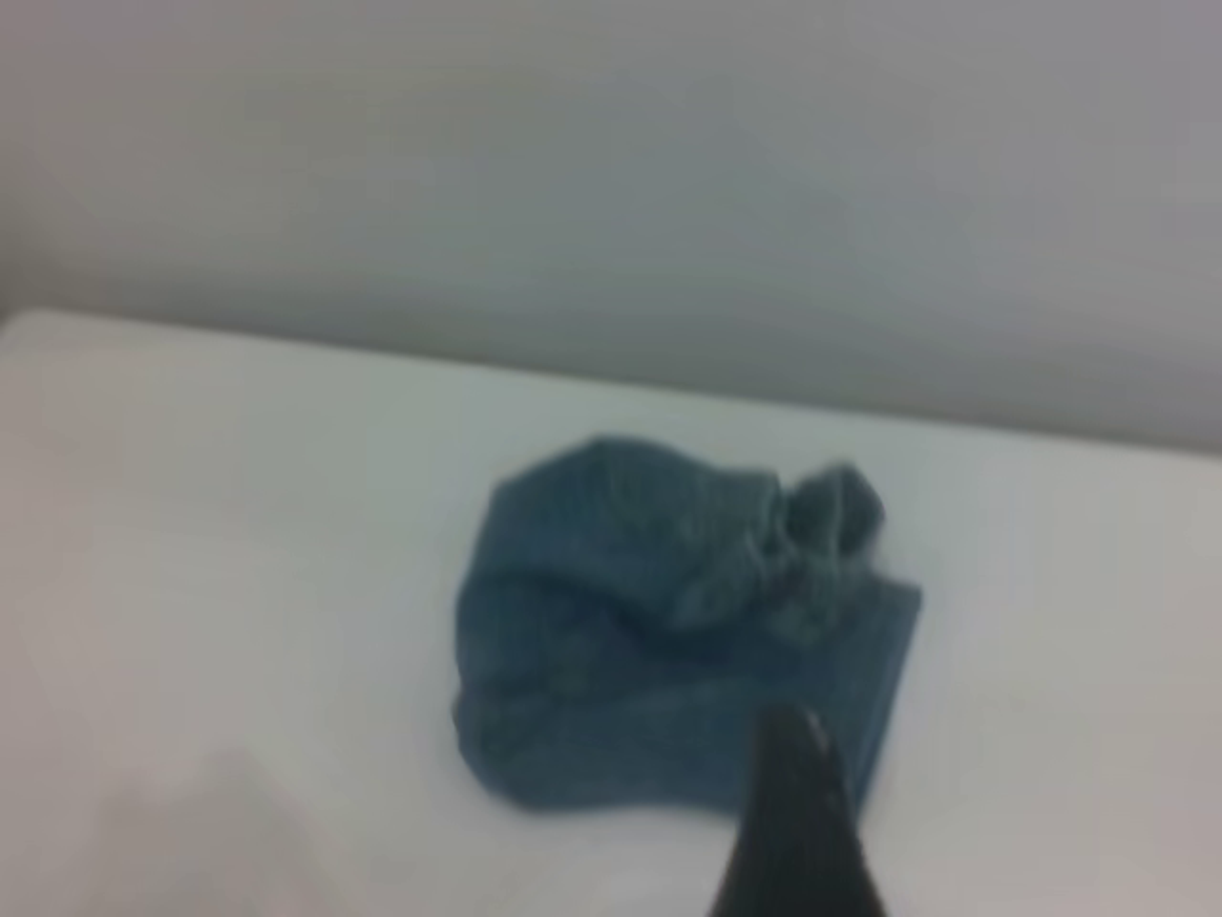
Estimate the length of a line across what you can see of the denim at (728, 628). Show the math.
True size ≈ 28.3 cm
Endpoints: (457, 621), (911, 633)
Size in the image = √((911 − 457)² + (633 − 621)²) = 454 px
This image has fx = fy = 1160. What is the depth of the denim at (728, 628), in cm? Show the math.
Distance from the camera = focal length × true size ÷ size in the image = 1160 × 28.3 ÷ 454 = 72.3 cm
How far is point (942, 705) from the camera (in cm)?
69.3
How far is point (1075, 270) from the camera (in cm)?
84.2
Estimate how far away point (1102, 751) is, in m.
0.660
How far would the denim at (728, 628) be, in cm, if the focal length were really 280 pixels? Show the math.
Distance from the camera = focal length × true size ÷ size in the image = 280 × 28.3 ÷ 454 = 17.5 cm
